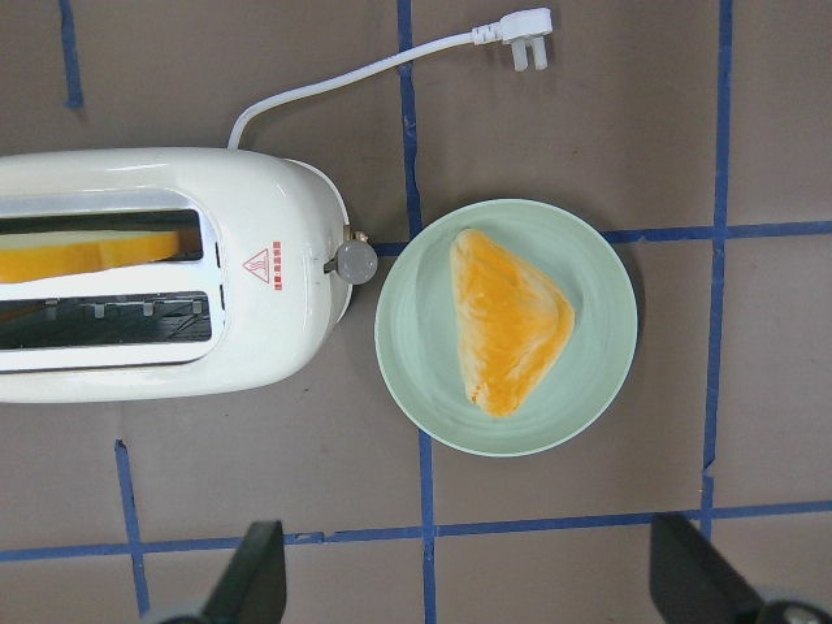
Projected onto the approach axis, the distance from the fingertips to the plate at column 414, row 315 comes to 0.31 meters.
